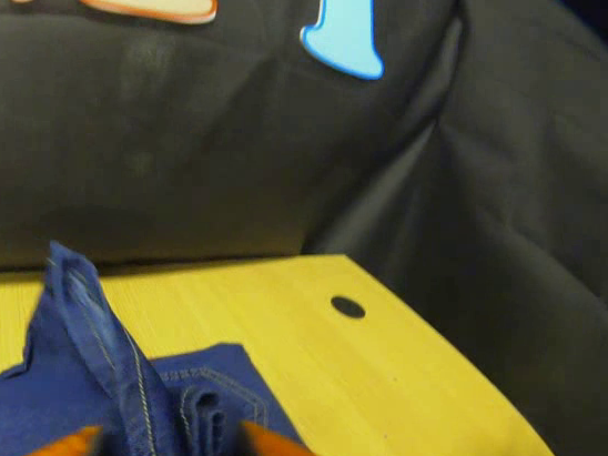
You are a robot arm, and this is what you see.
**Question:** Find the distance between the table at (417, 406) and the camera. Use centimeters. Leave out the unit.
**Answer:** 32.2

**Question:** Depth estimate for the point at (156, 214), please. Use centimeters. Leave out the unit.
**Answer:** 35.3

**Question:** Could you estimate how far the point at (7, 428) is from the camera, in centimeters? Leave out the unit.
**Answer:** 11.7

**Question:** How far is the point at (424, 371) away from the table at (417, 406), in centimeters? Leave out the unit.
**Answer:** 6.9

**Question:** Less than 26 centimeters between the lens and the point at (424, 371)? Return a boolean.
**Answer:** false

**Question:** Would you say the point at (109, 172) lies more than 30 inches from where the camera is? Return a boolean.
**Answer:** false

